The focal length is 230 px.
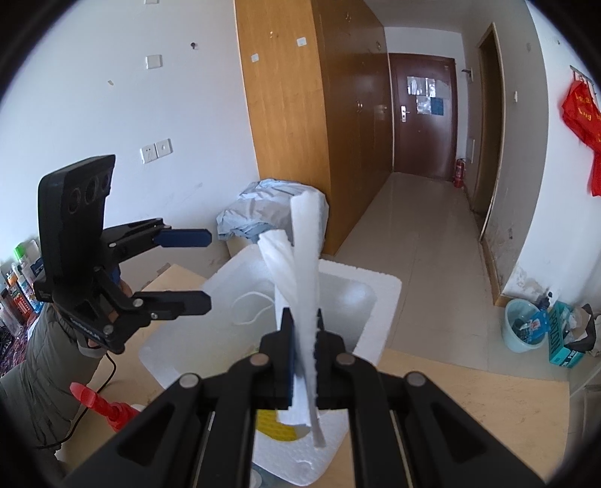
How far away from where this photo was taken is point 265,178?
1.66 metres

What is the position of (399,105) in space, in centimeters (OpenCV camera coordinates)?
(148.4, -226.9, 271.5)

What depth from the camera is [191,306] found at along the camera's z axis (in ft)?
0.45

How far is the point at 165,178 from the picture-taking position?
40.69 inches

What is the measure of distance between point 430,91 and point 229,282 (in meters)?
3.76

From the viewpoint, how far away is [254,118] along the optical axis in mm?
1394

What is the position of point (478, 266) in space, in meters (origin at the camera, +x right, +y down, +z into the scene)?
(1.403, 0.089, 1.432)

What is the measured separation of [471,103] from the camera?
1897 mm

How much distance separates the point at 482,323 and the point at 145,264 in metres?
1.99

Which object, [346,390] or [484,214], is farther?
[484,214]

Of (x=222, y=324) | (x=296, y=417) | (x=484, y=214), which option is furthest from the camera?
(x=484, y=214)

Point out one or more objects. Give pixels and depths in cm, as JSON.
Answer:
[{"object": "box", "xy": [379, 300], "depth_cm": 17.7}, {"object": "sheet", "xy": [306, 285], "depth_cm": 10.1}]

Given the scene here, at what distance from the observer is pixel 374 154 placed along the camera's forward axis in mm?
2264

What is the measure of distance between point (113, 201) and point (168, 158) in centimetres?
38.2

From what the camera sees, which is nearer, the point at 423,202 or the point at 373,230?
the point at 373,230

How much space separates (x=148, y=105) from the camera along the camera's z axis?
0.79 metres

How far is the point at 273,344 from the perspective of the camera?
0.09m

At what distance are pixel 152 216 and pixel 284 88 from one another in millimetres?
1093
